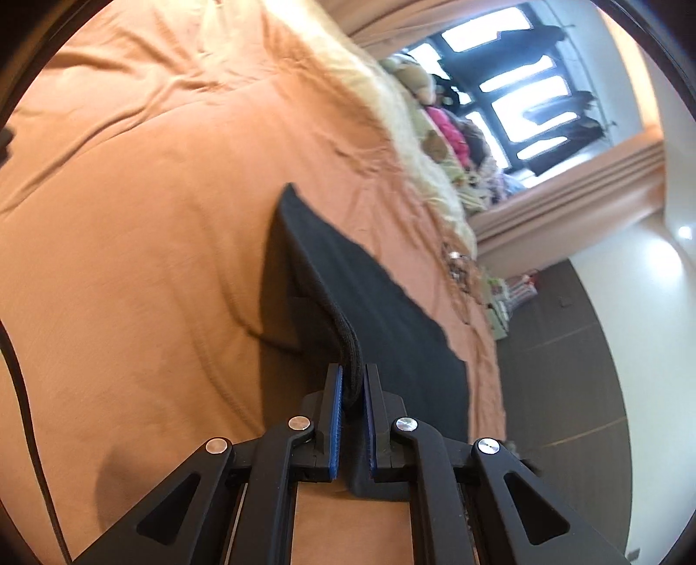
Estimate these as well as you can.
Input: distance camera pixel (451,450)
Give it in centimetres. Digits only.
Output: 6.7
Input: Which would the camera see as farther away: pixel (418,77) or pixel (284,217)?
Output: pixel (418,77)
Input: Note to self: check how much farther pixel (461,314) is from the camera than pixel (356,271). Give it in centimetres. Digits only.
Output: 37.1
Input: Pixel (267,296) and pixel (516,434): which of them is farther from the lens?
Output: pixel (516,434)
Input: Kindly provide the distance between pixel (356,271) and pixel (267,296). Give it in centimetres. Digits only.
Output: 16.4
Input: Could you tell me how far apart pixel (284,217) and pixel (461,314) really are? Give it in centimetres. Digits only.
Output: 62.6
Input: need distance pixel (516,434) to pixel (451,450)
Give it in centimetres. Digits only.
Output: 176.8
